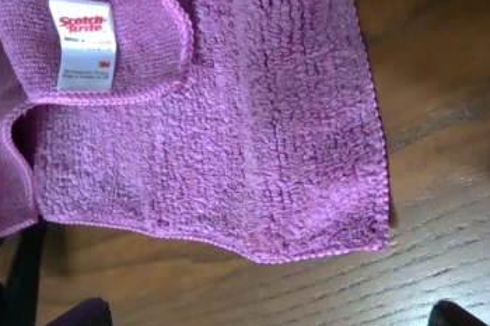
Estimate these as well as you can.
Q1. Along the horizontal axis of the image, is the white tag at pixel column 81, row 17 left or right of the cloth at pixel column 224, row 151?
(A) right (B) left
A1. (B)

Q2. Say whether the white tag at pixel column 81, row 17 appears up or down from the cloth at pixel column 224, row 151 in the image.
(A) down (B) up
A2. (B)

